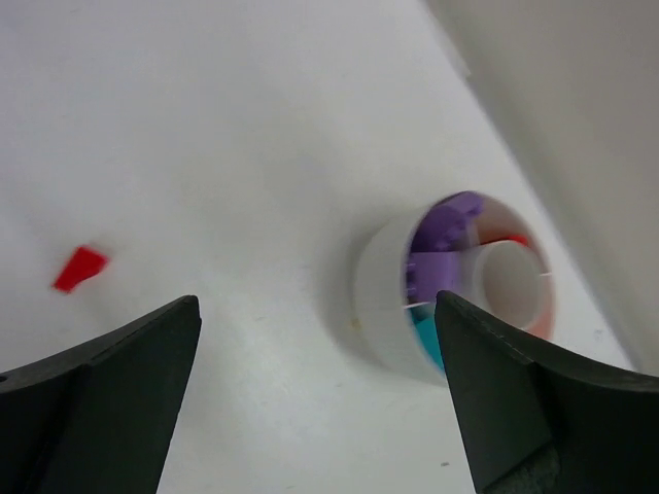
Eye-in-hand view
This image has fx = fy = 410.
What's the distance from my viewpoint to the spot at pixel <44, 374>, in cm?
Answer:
7.8 centimeters.
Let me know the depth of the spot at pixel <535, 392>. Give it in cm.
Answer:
7.6 centimeters.
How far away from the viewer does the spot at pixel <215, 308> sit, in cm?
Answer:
30.6 centimeters.
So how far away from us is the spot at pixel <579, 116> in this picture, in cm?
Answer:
43.5 centimeters.
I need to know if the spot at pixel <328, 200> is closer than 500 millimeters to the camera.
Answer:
Yes.
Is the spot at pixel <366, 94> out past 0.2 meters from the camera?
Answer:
Yes.
